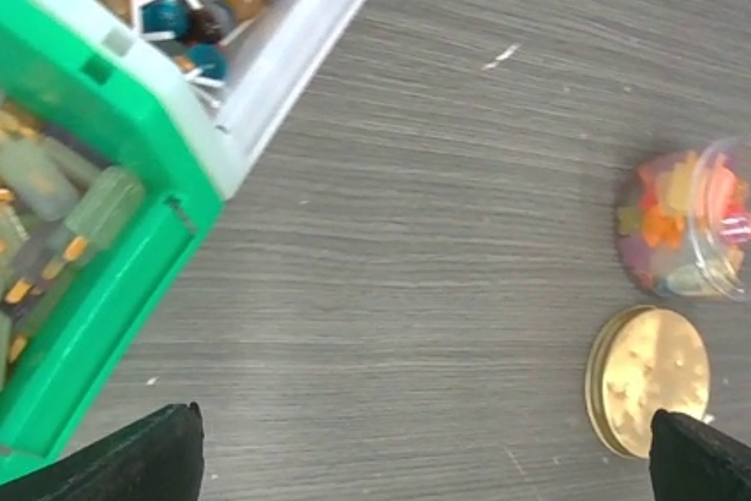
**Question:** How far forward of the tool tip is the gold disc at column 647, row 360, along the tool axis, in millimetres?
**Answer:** 168

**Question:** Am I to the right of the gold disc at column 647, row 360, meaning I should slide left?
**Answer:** no

